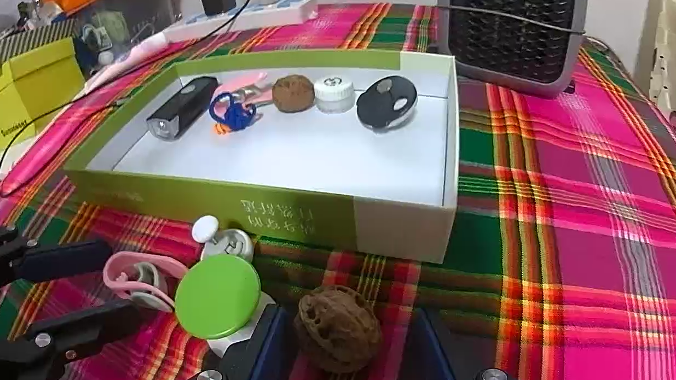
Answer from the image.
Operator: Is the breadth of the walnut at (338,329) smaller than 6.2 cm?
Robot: yep
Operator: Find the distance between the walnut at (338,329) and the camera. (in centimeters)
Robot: About 10.2 cm.
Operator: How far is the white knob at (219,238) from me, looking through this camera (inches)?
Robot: I'd say 5.4 in.
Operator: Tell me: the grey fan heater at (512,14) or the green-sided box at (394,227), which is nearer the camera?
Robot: Should be the green-sided box.
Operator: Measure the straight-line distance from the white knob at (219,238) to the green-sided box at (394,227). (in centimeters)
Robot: They're about 7.3 cm apart.
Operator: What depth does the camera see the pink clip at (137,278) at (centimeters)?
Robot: 13.5 cm, roughly.
